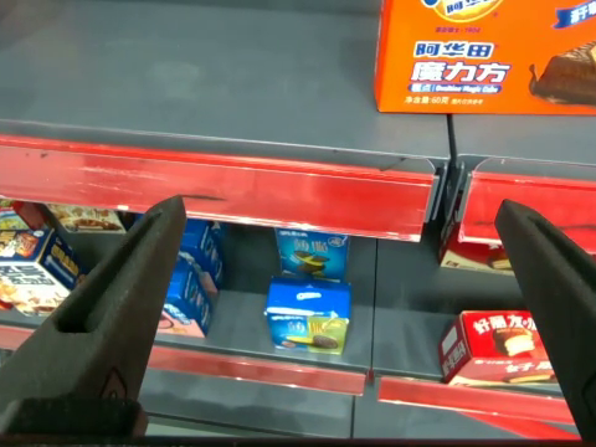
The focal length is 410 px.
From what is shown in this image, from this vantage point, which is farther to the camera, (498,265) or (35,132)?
(498,265)

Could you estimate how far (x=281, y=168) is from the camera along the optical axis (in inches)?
8.79

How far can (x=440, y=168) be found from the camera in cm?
21.7

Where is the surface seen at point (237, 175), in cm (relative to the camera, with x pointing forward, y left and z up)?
(23.1, 3.4, 2.7)

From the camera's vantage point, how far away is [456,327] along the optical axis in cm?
50.3

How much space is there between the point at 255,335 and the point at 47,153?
40.6cm

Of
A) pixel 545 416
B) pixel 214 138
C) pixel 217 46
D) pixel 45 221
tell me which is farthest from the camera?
pixel 45 221

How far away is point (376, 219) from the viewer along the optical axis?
0.23 meters

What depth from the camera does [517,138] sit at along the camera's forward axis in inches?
8.65

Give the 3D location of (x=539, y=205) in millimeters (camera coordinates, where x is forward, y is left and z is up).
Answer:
(213, -131, 10)

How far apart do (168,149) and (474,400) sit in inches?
21.01

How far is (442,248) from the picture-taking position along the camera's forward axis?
24.40 inches

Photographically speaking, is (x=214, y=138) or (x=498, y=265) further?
(x=498, y=265)

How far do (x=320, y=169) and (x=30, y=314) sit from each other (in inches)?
23.42

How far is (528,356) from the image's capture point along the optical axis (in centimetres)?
45.5

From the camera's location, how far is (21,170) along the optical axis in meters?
0.25

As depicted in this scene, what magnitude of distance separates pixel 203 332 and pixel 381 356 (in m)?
0.25

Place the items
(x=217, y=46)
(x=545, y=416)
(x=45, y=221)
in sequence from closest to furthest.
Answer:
(x=217, y=46) < (x=545, y=416) < (x=45, y=221)

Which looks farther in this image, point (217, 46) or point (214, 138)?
point (217, 46)

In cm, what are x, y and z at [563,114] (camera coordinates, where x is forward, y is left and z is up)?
(22.7, -15.3, 6.3)

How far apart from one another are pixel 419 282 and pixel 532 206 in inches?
16.86

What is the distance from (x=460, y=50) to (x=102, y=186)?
8.53 inches

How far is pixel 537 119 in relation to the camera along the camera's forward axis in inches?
8.95
